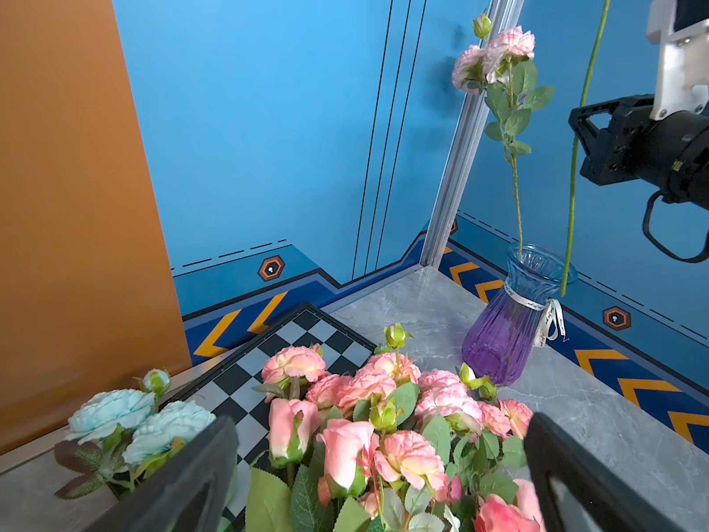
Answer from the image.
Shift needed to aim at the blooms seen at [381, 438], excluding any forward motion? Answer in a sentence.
Shift it 0.2cm to the left and 18.8cm down.
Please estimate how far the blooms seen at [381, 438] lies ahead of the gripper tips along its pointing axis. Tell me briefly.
12.5cm more.
